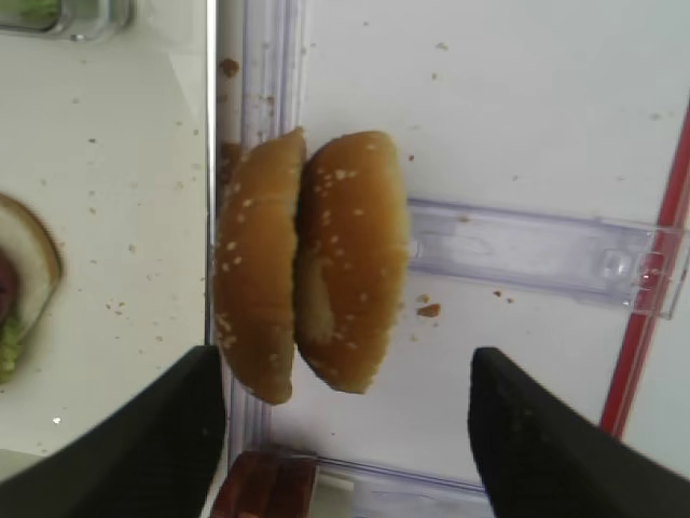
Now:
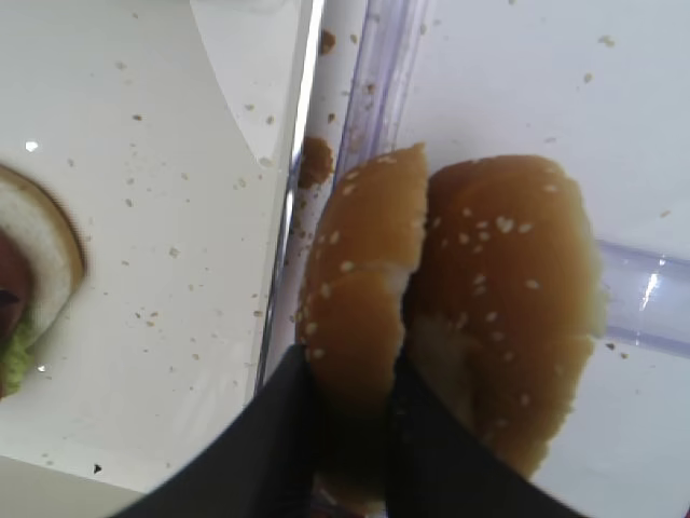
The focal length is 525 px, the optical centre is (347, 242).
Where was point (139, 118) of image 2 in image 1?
[94, 141]
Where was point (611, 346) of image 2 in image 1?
[498, 293]
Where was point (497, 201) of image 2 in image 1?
[337, 160]
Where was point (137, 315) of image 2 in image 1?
[107, 306]
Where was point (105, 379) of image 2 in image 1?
[85, 366]
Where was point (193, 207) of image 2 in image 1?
[144, 209]
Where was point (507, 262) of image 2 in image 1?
[342, 200]
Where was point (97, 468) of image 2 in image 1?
hidden
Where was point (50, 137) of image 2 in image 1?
[25, 163]
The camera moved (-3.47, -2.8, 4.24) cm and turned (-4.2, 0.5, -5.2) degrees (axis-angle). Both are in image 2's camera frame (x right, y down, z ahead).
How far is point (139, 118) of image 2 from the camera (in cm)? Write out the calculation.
Match in image 1: (94, 141)
Lens distortion: small
Corrected for the turn = (94, 141) rotated by (4.2, -0.5, 5.2) degrees = (96, 77)
Parallax in x = 96 − 139 = -43 px
Pixels from centre = 96 − 347 = -251 px
Depth = (focal length × move right − pixels from centre × move ahead) ÷ parallax = (525 × (-3.47) − (-251) × 4.24) ÷ (-43) = (-1821.75 − (-1064.24)) ÷ (-43) = -757.51 ÷ (-43) = 17.6 cm
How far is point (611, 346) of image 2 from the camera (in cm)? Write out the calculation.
Match in image 1: (498, 293)
Lens distortion: small
Corrected for the turn = (498, 293) rotated by (4.2, -0.5, 5.2) degrees = (489, 267)
Parallax in x = 489 − 611 = -122 px
Pixels from centre = 489 − 347 = 142 px
Depth = (focal length × move right − pixels from centre × move ahead) ÷ parallax = (525 × (-3.47) − 142 × 4.24) ÷ (-122) = (-1821.75 − 602.08) ÷ (-122) = -2423.83 ÷ (-122) = 19.9 cm
